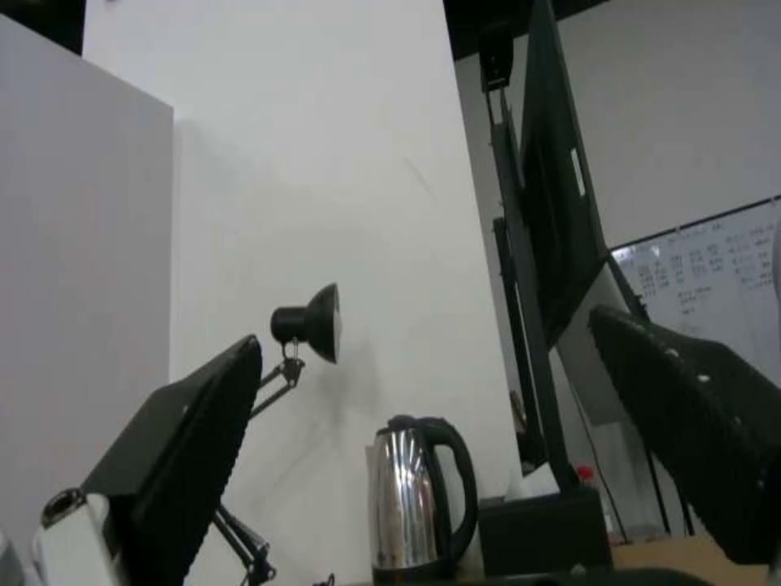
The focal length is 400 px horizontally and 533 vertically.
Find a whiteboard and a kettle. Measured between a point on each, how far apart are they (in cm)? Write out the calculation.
Whiteboard: at (700, 277), depth ≈ 242.7 cm
Kettle: at (416, 548), depth ≈ 69.3 cm
Gap across the image ≈ 192.1 cm
Depth gap = 242.7 - 69.3 = 173.4 cm
Distance = √(gap across the image² + depth gap²) = √(192.1² + 173.4²) = 258.8 cm
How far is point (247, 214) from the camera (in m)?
1.044
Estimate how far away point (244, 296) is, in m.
1.022
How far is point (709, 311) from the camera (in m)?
2.410
